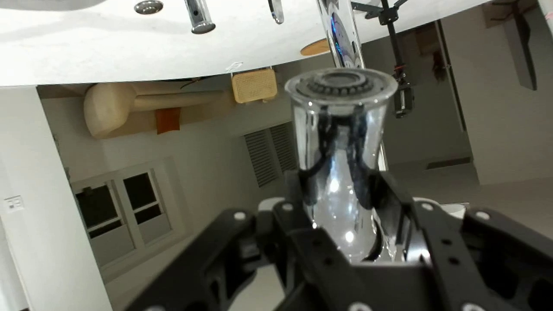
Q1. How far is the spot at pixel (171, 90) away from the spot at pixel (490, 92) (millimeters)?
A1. 4335

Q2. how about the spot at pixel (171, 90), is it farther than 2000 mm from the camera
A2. Yes

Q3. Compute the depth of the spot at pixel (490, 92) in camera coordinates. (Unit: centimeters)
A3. 424.8

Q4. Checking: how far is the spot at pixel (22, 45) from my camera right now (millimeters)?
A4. 541

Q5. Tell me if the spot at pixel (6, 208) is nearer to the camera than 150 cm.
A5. No

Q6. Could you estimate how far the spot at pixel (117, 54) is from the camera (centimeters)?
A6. 70.5

